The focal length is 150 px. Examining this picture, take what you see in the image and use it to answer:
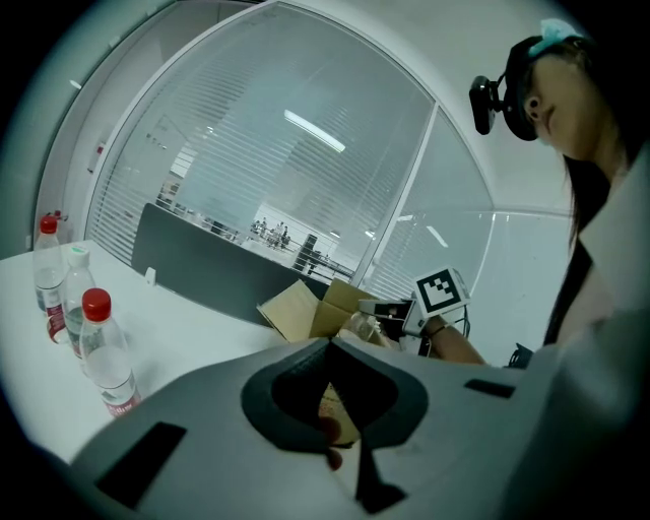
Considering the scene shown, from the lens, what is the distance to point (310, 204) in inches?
21.93

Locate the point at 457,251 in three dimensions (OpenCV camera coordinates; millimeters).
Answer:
(946, -75, 915)

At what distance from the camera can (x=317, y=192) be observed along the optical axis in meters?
0.554

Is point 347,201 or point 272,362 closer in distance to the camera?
point 272,362

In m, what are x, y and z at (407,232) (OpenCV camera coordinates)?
(0.402, -0.148, 0.706)

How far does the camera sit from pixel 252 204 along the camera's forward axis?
0.496 metres

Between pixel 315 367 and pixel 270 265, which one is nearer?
pixel 315 367

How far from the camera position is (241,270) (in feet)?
1.517

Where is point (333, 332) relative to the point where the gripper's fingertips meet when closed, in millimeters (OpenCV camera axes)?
(14, 191, 390)

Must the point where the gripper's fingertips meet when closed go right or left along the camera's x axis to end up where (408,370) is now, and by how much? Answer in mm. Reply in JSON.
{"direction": "right", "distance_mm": 30}

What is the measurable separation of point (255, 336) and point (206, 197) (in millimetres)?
511

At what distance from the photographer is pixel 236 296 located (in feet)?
1.550

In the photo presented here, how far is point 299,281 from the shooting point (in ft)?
1.560

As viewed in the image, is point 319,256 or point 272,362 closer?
point 272,362

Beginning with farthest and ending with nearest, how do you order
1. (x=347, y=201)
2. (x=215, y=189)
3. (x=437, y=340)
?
(x=347, y=201) → (x=215, y=189) → (x=437, y=340)

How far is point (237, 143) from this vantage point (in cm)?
41.8

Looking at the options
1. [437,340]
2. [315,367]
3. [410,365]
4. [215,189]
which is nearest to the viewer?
[410,365]

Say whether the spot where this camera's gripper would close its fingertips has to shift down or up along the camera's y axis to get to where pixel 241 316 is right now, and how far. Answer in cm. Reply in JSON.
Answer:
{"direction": "down", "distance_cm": 14.4}

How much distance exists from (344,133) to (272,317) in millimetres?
702

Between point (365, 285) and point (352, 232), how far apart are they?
0.241 m

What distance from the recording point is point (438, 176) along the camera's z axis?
2.364 ft

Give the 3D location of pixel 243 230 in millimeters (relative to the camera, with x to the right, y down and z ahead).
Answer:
(-301, -114, 504)

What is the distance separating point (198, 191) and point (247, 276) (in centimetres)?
35.3

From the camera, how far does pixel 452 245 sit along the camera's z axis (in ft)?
2.871

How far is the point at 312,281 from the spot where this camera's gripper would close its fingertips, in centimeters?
44.3

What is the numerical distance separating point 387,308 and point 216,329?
48.2 cm

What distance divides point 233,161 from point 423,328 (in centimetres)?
69.4
